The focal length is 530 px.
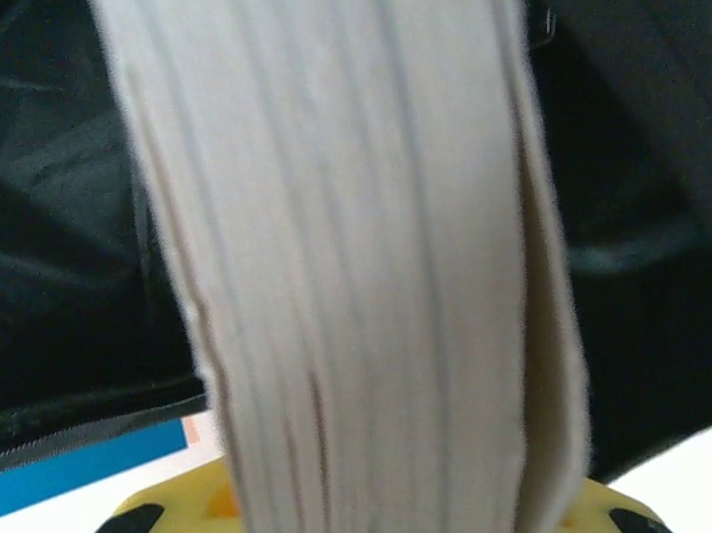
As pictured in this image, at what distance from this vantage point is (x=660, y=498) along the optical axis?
0.871 ft

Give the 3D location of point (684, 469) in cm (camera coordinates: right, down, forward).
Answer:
(16.1, 10.0, 25.1)

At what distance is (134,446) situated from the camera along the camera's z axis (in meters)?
0.71

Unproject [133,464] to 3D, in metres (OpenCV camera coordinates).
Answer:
(-0.291, 0.259, 0.700)

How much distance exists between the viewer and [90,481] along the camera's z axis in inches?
26.32

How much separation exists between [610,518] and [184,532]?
0.162ft

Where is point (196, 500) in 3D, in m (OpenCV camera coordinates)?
(-0.020, 0.029, 0.067)

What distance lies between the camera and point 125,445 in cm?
70.2

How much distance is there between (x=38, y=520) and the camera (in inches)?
24.66

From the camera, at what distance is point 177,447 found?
0.73 m

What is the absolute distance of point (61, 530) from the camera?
0.63 m

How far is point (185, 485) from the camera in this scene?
70 mm

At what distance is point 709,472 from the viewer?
24.0 centimetres
